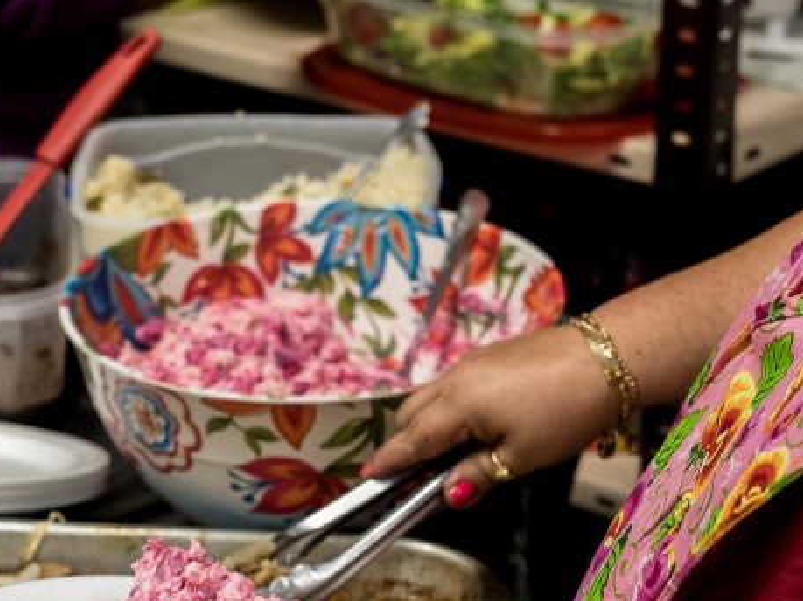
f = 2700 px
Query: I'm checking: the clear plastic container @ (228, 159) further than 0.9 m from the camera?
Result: yes
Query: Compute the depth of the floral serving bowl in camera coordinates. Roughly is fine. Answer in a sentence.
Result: It's 1.6 m away.
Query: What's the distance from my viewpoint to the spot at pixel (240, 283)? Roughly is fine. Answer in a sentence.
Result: It's roughly 1.6 m from the lens.
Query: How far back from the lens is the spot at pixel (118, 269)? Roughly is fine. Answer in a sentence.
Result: It's 1.6 m away.
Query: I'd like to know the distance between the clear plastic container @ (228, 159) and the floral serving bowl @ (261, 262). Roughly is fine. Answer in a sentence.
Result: I'd say 0.3 m.
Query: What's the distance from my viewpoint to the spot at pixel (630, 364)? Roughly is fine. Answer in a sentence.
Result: Its depth is about 1.4 m.
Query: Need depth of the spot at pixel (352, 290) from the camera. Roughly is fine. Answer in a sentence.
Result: The depth is 1.6 m.
